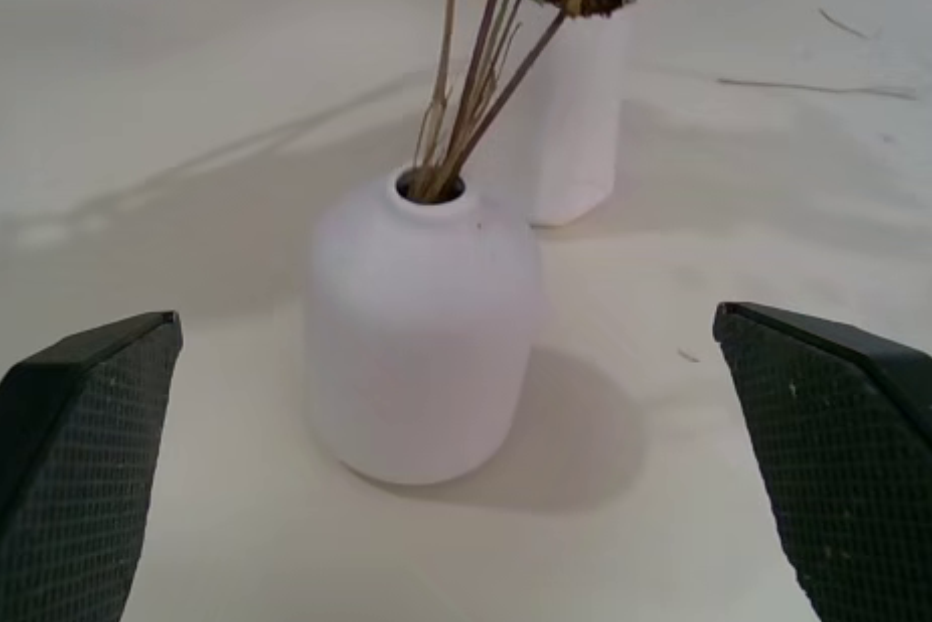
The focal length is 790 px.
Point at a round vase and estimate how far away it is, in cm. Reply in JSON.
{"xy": [427, 300], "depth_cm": 20.8}
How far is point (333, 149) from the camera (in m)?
0.403
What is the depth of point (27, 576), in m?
0.062
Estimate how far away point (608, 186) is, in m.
0.361
